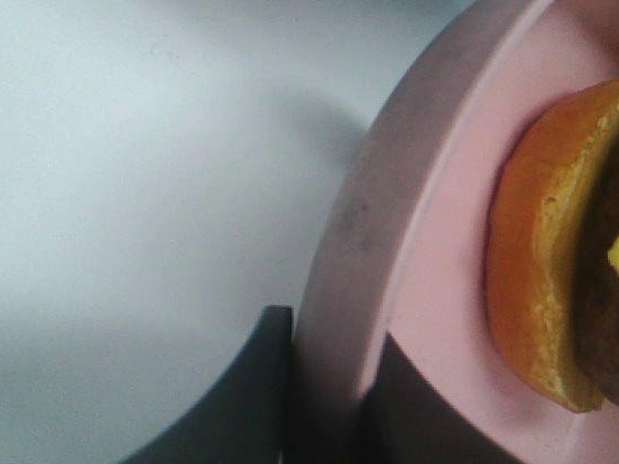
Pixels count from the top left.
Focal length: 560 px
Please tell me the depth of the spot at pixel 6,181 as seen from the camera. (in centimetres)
Approx. 18.1 cm
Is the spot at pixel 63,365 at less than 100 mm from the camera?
No
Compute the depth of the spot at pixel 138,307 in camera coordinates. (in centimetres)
Approx. 22.1 cm
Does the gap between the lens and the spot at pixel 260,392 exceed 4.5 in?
No
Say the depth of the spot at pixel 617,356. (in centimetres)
Approx. 13.1 cm
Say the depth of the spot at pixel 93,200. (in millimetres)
Approx. 201 mm
